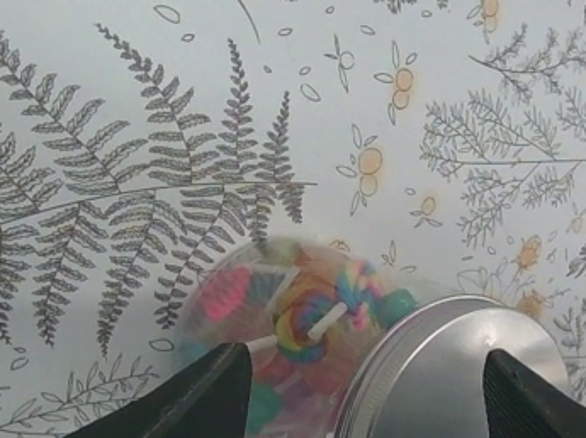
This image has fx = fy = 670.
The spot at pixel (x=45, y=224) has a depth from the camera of 8.1 inches.
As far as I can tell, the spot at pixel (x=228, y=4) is 8.9 inches from the camera.
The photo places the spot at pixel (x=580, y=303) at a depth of 15.7 inches.
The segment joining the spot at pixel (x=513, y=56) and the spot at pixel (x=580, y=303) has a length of 6.7 inches.
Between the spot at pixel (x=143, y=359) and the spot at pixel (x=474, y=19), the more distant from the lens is the spot at pixel (x=474, y=19).
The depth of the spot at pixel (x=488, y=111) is 12.3 inches.
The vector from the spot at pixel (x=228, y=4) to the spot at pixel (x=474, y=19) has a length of 4.8 inches.
